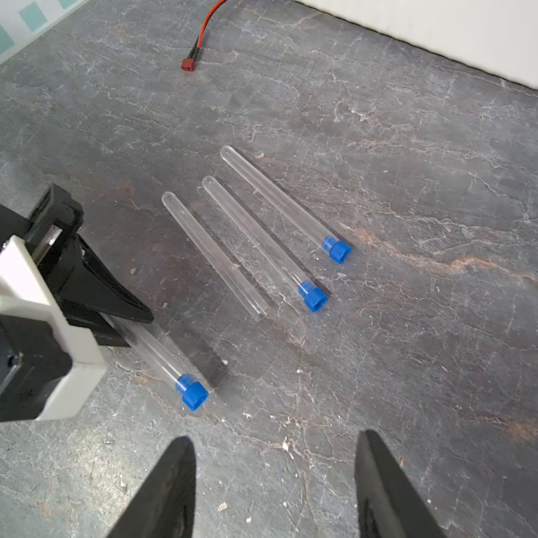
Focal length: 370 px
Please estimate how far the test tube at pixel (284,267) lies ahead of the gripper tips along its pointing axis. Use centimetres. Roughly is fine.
21 cm.
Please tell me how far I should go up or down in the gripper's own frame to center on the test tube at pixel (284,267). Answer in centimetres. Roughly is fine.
Down: 6 cm.
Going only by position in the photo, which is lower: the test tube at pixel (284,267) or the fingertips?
The fingertips.
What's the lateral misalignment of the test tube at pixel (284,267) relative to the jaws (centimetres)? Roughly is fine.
Right: 1 cm.
